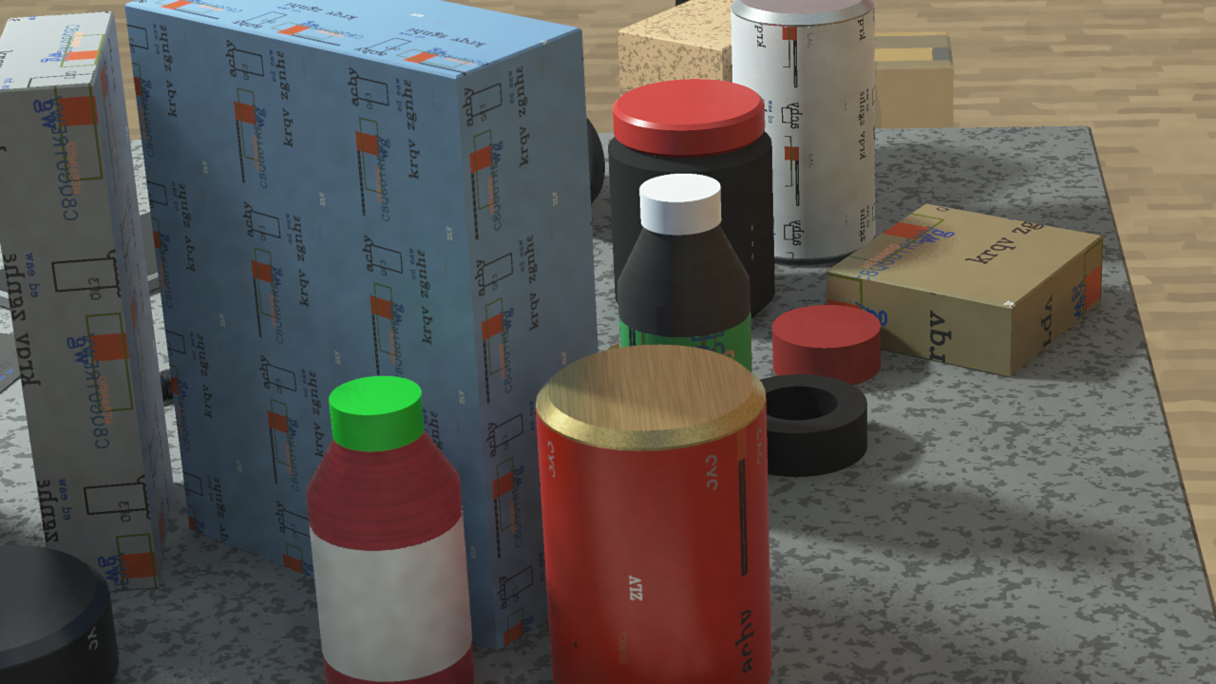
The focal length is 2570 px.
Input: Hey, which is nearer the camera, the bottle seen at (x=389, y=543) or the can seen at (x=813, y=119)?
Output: bottle
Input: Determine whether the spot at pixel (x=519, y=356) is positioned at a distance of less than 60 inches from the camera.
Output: Yes
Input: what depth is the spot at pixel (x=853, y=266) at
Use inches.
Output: 43.8
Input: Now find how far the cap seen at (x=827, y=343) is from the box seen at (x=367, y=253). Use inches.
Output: 10.8
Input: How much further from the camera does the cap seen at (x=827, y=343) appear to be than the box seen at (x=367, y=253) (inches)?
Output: 8.3
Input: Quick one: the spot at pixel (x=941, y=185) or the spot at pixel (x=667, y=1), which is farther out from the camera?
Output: spot at pixel (x=667, y=1)
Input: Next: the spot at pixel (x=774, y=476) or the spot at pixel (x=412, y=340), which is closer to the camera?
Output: spot at pixel (x=412, y=340)
